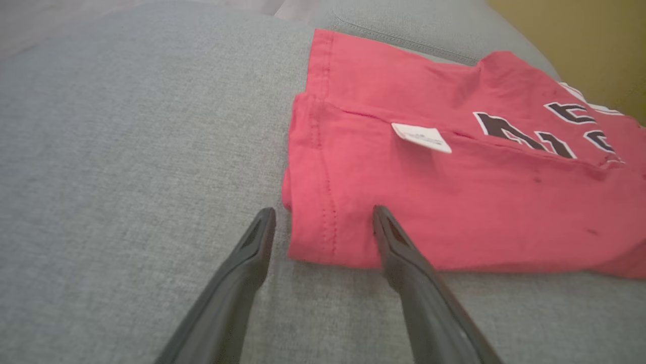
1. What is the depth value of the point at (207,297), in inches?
2.6
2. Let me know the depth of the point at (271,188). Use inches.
4.9
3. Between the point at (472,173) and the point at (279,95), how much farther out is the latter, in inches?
1.0
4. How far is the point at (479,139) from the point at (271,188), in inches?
5.5
